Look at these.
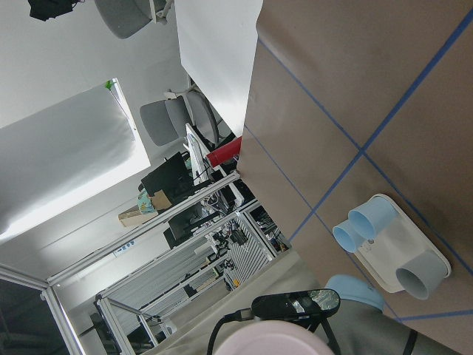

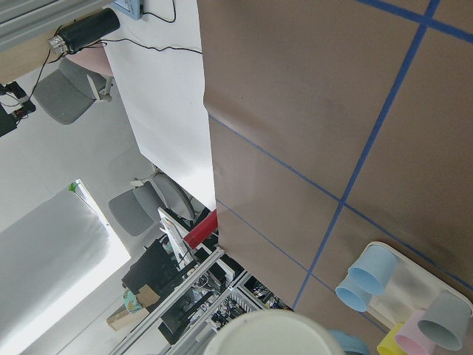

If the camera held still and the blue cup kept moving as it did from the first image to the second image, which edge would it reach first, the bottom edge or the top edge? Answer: the bottom edge
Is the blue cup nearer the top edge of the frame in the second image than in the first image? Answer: no
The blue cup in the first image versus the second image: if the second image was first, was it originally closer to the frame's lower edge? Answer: yes
